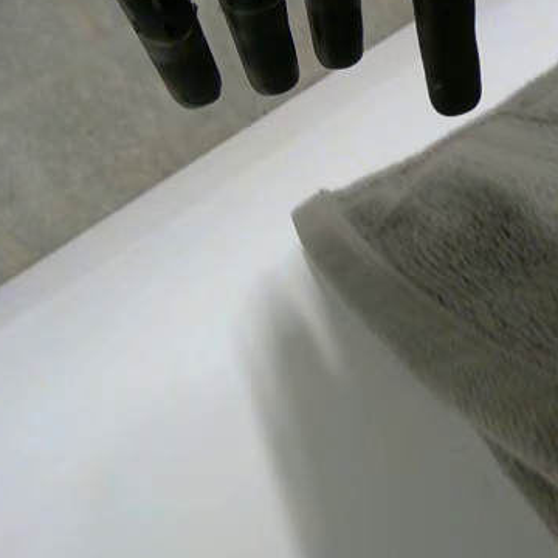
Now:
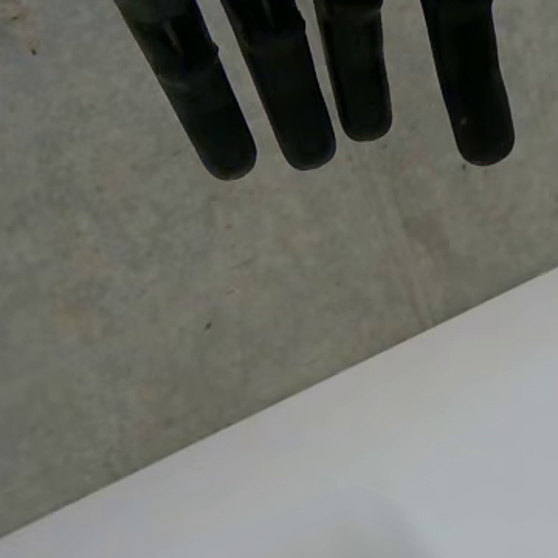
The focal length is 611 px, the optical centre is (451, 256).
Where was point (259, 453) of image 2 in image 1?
[305, 116]
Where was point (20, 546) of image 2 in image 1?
[98, 233]
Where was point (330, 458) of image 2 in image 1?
[380, 93]
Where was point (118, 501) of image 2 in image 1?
[177, 184]
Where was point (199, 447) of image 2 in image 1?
[241, 134]
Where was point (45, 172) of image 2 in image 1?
out of view
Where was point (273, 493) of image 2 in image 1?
[330, 127]
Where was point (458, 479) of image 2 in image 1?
[519, 59]
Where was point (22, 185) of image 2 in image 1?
out of view
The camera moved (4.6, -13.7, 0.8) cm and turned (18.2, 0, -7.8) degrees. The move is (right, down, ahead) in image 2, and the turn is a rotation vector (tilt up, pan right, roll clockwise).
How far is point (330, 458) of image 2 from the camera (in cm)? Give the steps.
Match in image 1: (380, 93)
Lens distortion: small
Corrected for the turn = (380, 93) rotated by (-18.2, 0, 7.8) degrees = (391, 282)
Disparity in y = 282 - 458 = -176 px
Pixels from centre = 282 - 256 = 26 px
Depth = (focal length * move down - pixels from centre * move ahead) / disparity = (611 * (-13.7) - 26 * 0.8) / (-176) = (-8370.7 - 20.8) / (-176) = -8391.5 / (-176) = 47.7 cm
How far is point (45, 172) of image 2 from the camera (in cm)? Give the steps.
Match in image 1: out of view, so can't triangulate
Estimated depth: about 51.4 cm
